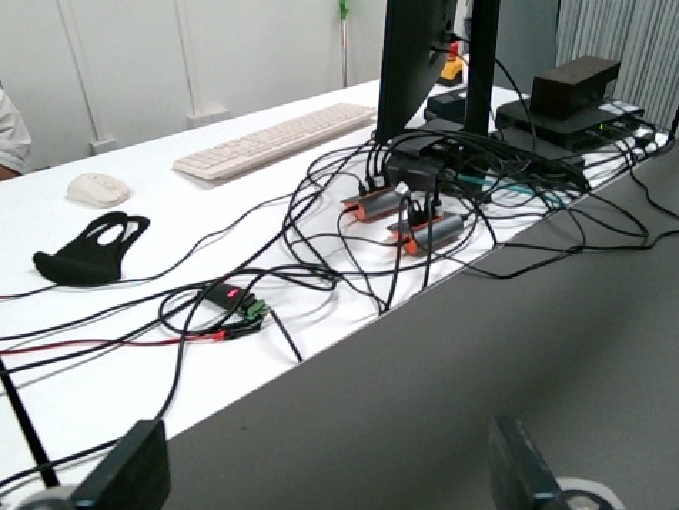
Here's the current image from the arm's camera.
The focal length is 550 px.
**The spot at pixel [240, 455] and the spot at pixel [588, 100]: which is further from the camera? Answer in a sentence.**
The spot at pixel [588, 100] sits farther back.

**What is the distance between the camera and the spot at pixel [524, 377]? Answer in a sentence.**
I'd say 0.561 meters.

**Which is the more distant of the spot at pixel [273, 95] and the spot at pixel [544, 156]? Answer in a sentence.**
I think the spot at pixel [273, 95].

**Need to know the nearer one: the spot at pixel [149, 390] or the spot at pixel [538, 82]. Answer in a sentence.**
The spot at pixel [149, 390] is closer.

